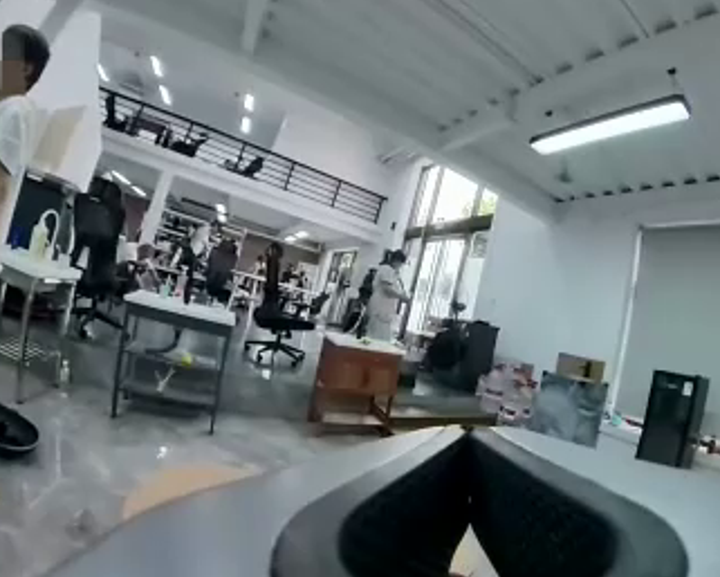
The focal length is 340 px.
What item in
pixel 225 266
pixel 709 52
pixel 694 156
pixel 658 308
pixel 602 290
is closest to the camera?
pixel 709 52

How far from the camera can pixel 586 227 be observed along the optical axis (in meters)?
3.49

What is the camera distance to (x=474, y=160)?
3314mm

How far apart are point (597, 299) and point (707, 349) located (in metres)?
1.33

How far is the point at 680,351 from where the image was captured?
233.0 cm

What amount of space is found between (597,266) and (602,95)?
7.118ft

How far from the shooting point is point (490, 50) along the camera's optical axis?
6.049 feet

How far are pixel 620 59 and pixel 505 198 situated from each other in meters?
2.35

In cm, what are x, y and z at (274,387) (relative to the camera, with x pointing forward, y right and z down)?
(293.7, -73.5, 82.6)

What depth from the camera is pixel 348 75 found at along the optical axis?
272.1cm

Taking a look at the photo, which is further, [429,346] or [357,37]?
[429,346]

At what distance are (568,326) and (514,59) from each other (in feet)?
9.94

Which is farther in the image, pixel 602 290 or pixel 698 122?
pixel 602 290

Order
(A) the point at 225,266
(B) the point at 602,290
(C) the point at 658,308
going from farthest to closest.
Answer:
1. (A) the point at 225,266
2. (B) the point at 602,290
3. (C) the point at 658,308

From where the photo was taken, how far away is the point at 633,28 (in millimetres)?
1150

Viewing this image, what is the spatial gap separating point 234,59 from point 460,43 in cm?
180.3

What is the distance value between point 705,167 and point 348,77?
3424 millimetres

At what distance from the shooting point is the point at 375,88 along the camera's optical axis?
281.3 cm

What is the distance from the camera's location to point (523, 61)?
1.83 meters

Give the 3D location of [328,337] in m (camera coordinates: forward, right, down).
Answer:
(2.860, -0.261, 0.403)

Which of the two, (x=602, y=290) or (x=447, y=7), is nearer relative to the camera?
(x=447, y=7)

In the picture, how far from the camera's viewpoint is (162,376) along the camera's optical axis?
2.43 meters

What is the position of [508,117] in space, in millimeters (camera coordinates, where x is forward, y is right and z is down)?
(2211, 1066, -1315)
